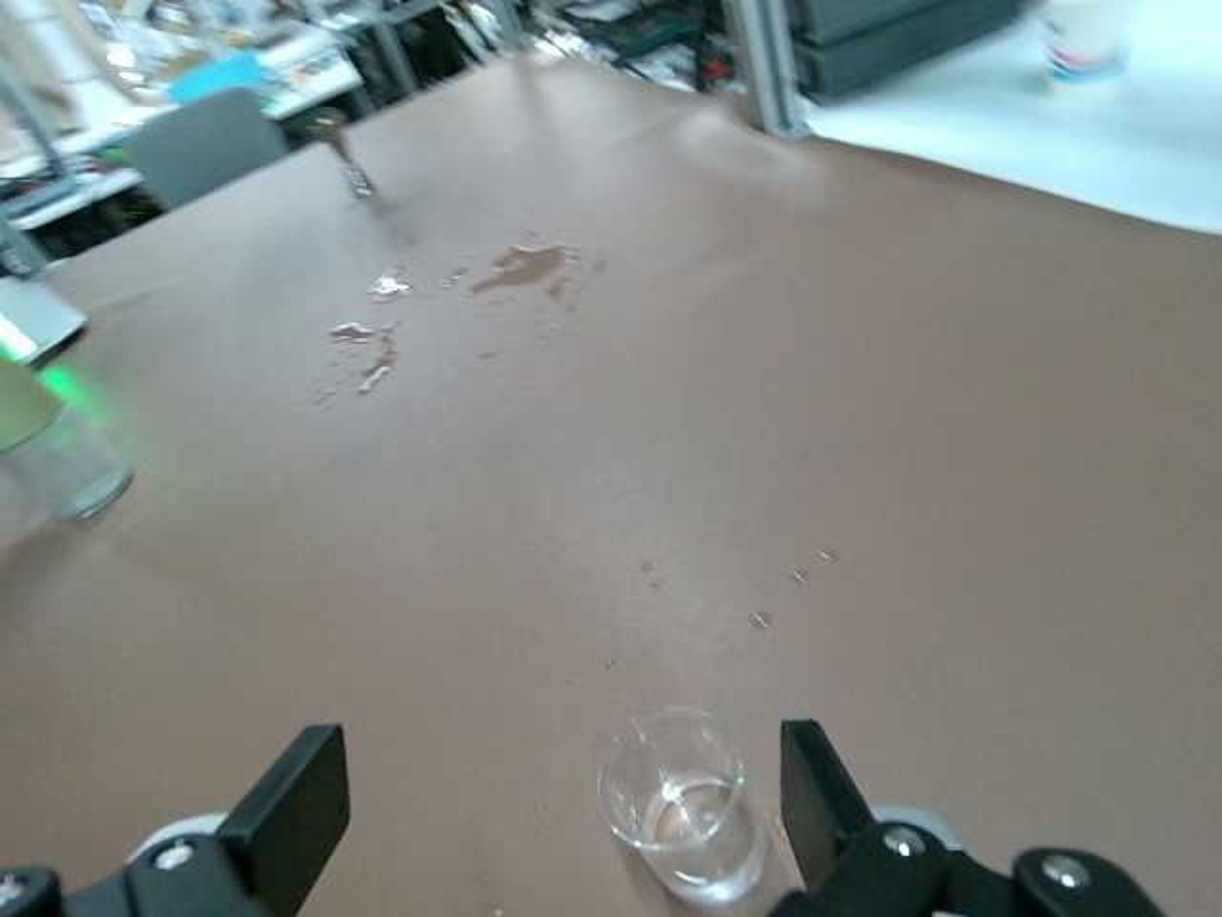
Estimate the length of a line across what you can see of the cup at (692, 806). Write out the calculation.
Physical span ~ 5.7 cm
Endpoints: (613, 831), (748, 789)
Apparent span = sqrt((748 - 613)**2 + (831 - 789)**2) = 141 px
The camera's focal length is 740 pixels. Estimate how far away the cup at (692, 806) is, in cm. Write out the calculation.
Distance = focal length * physical span / apparent span = 740 * 5.7 / 141 = 29.9 cm
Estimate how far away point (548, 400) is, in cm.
55.2
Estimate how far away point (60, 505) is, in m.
0.647
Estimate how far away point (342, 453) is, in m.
0.594
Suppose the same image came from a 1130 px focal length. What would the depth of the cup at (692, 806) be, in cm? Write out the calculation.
Distance = focal length * physical span / apparent span = 1130 * 5.7 / 141 = 45.7 cm
